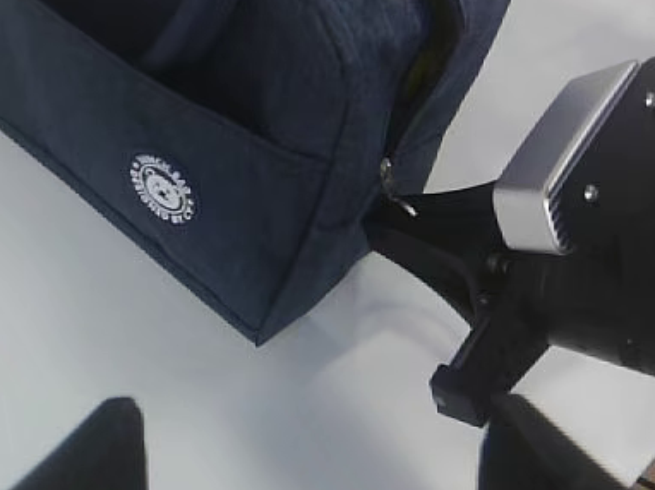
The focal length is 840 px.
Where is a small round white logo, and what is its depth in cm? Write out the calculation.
Location: (163, 189)
Edge pixels: (134, 160), (191, 217)
Size in pixels = sqrt((191 - 134)**2 + (217 - 160)**2) = 81 px
Physical size ~ 3.4 cm
Distance from the camera = focal length * physical size / size in pixels = 840 * 3.4 / 81 = 35.3 cm
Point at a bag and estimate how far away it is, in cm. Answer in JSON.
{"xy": [235, 40], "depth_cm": 28.6}
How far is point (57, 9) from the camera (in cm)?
33.6
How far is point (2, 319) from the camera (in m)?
0.401
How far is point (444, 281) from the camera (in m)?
0.315
